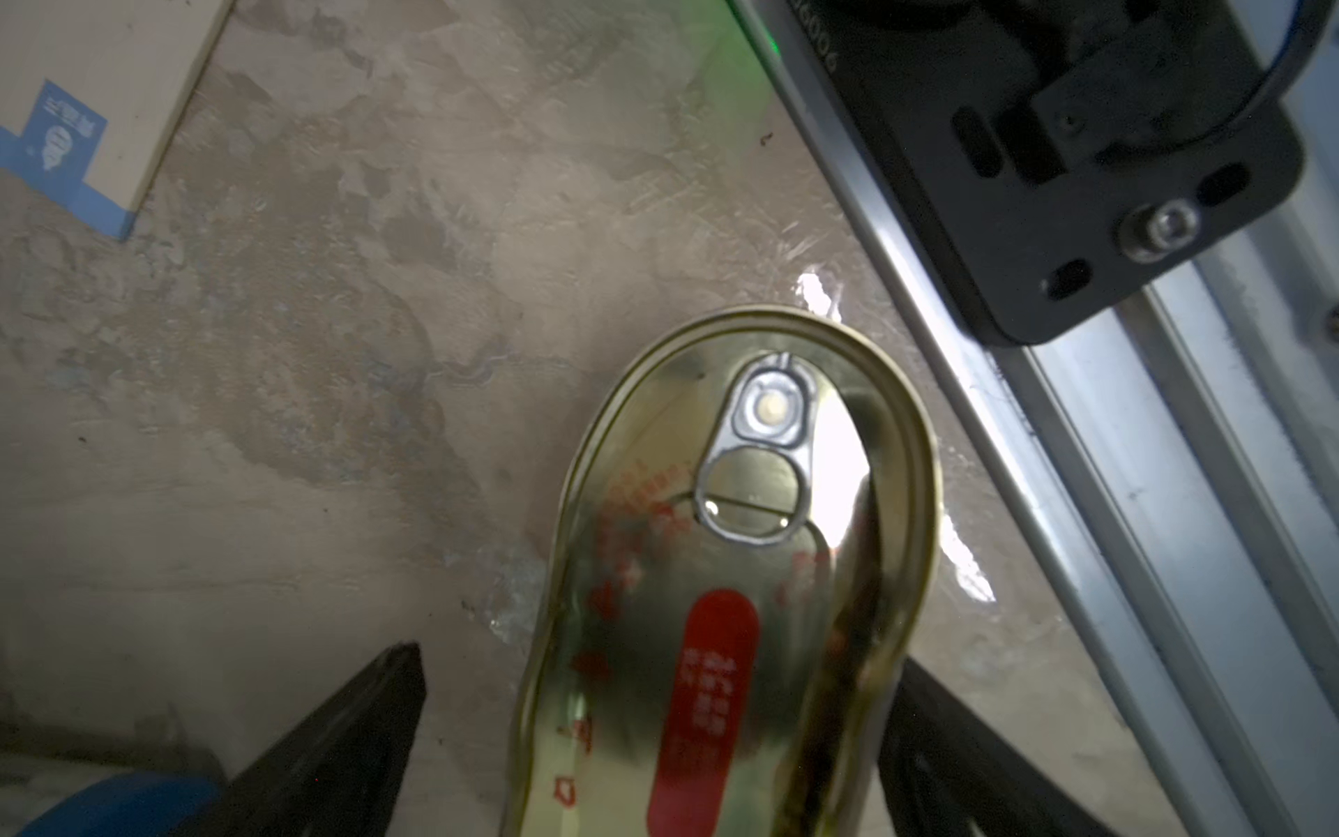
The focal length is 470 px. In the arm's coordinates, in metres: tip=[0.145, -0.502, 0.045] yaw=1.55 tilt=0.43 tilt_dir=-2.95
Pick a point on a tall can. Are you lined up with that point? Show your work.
Tall can: pixel (741, 565)
Spot straight below the gripper: (652, 672)
Offset right in the image ~ 0.016 m
Offset up in the image ~ 0.025 m
Image right, in the arm's axes = (cos(yaw), sin(yaw)) = (cos(1.55), sin(1.55)) = (0.021, 1.000)
Image up, in the arm's axes = (-sin(yaw), cos(yaw)) = (-1.000, 0.021)
Move = offset right * image right + offset up * image up = 0.016 * (0.021, 1.000) + 0.025 * (-1.000, 0.021) = (-0.025, 0.017) m
Goal = tip + move = (0.145, -0.502) + (-0.025, 0.017) = (0.120, -0.485) m
Length of the move = sqrt((-0.025)**2 + 0.017**2) = 0.030 m
Lined up (within 0.02 m)? 0.030 >= 0.02, so no
